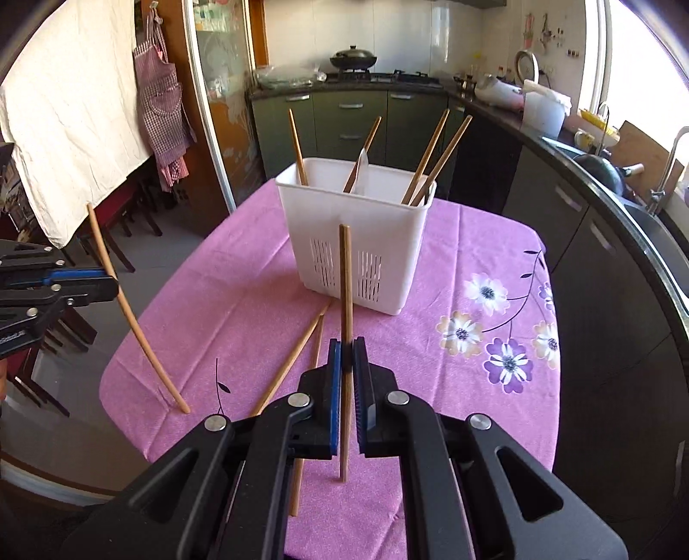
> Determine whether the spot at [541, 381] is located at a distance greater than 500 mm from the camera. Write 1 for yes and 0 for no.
0
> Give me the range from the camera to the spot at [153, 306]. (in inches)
I'd say 13.3 in.
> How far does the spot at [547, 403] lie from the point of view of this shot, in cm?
About 22.0 cm from the camera.
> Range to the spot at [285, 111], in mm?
The camera is 1419 mm from the spot at [285, 111].
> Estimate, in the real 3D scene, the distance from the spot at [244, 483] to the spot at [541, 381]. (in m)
Roughly 0.334 m.
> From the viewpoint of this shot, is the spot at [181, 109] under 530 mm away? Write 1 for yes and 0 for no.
0
